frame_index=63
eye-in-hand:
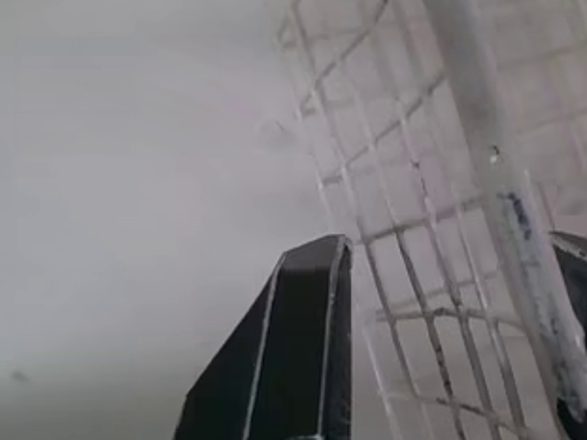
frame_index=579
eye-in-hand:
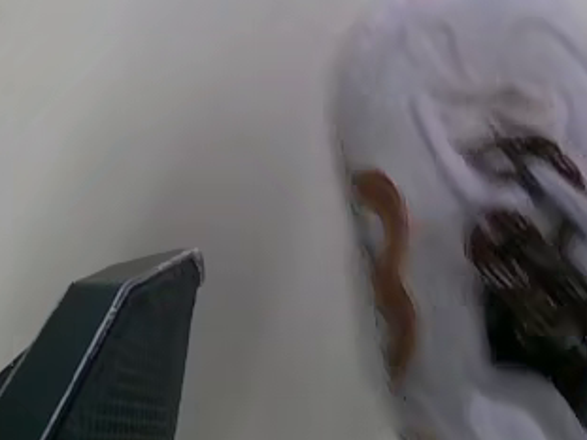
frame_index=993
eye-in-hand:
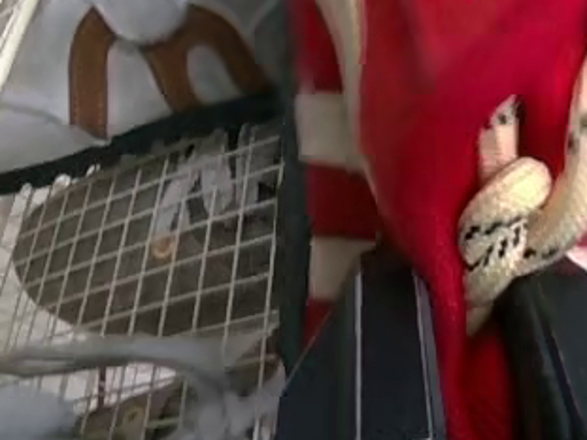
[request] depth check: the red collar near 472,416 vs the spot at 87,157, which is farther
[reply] The spot at 87,157.
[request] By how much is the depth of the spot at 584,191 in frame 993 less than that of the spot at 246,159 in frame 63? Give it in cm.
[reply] 9 centimeters.
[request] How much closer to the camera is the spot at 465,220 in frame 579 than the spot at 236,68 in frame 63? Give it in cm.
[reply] 4 centimeters.
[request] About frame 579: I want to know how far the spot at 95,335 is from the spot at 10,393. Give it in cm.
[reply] About 1 centimeter.
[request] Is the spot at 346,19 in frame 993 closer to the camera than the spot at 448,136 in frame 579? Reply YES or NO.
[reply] YES.
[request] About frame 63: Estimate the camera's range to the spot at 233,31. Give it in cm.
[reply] About 17 centimeters.
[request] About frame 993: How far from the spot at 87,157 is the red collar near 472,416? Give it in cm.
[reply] About 21 centimeters.
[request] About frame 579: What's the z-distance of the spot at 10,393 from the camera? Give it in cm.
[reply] About 7 centimeters.
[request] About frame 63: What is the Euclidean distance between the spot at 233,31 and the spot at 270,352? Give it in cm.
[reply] About 11 centimeters.
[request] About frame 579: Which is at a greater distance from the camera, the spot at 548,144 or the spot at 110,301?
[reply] The spot at 548,144.
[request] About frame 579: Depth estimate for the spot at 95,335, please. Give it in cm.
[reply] About 7 centimeters.
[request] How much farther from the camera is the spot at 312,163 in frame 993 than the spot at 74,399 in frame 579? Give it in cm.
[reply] 4 centimeters.
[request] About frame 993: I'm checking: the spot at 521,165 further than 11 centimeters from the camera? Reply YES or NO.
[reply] NO.
